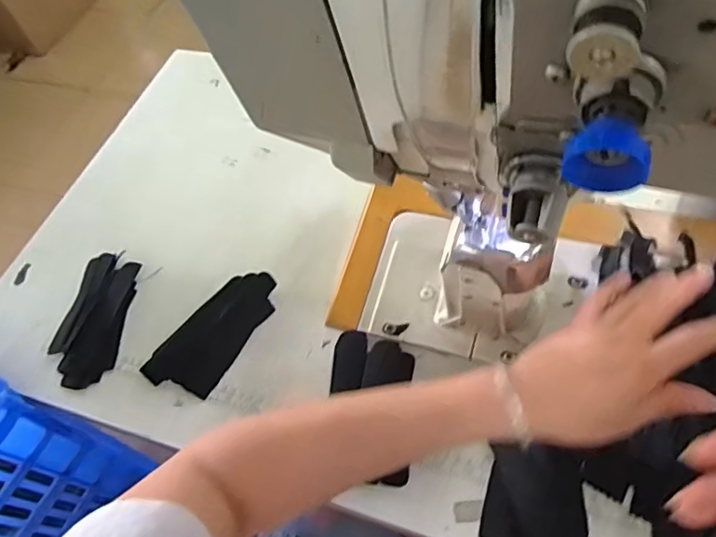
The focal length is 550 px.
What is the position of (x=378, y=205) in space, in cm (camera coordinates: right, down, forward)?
(2.2, -6.8, 58.3)

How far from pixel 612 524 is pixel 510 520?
0.079 meters

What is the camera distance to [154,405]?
1.717 feet

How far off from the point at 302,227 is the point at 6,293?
13.02 inches

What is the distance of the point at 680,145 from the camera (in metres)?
0.178

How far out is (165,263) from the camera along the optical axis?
23.98 inches

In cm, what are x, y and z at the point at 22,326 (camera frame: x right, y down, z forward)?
(-35.2, 6.1, 58.4)

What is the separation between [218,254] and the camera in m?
0.608

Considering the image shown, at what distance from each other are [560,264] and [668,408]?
0.185 meters

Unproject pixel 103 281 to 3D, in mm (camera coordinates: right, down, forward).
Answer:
(-269, 14, 587)

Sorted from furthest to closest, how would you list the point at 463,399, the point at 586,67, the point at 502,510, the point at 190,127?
the point at 190,127
the point at 502,510
the point at 463,399
the point at 586,67

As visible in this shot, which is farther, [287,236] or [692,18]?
[287,236]

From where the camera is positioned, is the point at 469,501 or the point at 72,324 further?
the point at 72,324

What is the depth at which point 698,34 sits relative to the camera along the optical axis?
141 mm

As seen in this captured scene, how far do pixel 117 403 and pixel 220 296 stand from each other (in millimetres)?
139

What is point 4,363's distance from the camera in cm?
55.0

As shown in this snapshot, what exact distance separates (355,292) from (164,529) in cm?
29.5

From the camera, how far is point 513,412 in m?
0.353

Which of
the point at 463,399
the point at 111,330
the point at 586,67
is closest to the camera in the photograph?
the point at 586,67

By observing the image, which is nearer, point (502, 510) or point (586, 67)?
point (586, 67)

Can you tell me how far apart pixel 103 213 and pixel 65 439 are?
0.253 m

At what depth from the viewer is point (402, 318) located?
1.696 feet

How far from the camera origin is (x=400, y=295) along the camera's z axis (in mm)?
528
